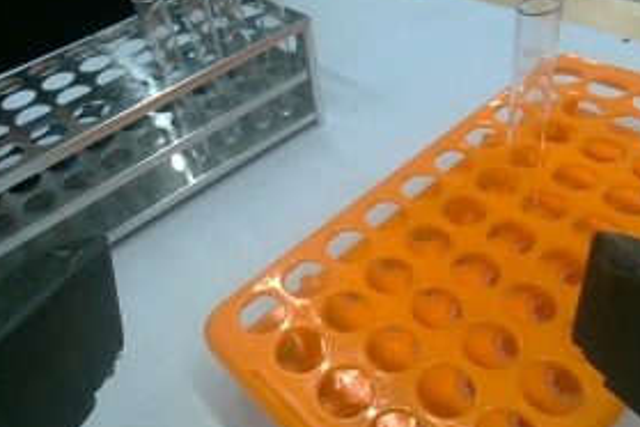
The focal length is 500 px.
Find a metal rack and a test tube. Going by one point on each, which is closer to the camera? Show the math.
Metal rack: at (47, 161), depth ≈ 23.6 cm
Test tube: at (540, 8), depth ≈ 17.1 cm
Comparison: 17.1 < 23.6
Answer: test tube
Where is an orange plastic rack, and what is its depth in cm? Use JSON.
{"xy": [391, 340], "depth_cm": 17.3}
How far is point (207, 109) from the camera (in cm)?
29.3
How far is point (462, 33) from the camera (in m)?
0.395
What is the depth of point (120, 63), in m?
0.281
